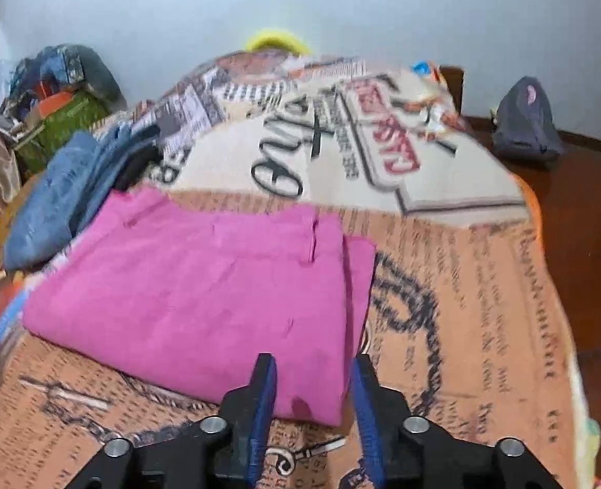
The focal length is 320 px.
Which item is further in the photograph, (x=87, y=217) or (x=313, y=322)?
(x=87, y=217)

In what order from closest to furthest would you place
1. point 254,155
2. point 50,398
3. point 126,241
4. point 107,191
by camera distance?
point 50,398 < point 126,241 < point 254,155 < point 107,191

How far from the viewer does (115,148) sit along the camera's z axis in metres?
0.42

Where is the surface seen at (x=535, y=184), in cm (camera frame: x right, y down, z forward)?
(95.9, -28.7, 104.9)

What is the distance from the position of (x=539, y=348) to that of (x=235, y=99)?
587mm

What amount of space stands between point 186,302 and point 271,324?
54mm

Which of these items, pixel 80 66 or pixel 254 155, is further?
pixel 80 66

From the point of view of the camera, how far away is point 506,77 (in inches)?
45.06

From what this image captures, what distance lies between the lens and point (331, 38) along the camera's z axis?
1.21 metres

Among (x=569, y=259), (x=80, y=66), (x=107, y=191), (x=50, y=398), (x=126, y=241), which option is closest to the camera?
(x=50, y=398)

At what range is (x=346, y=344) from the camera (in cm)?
16.8

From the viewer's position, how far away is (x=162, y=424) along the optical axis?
0.13m

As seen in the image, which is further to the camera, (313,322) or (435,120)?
(435,120)

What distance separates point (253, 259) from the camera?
205 mm

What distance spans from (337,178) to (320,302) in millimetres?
157

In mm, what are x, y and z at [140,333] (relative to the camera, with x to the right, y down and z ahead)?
(-92, 48, 162)

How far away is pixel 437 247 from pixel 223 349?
184 millimetres

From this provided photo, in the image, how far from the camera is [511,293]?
20.3 centimetres

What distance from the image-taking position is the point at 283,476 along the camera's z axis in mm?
122

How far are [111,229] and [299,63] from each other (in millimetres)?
534

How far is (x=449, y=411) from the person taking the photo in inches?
5.96

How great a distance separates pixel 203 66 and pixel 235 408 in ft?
2.64

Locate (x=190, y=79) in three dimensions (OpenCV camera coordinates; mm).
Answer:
(-254, -391, 644)
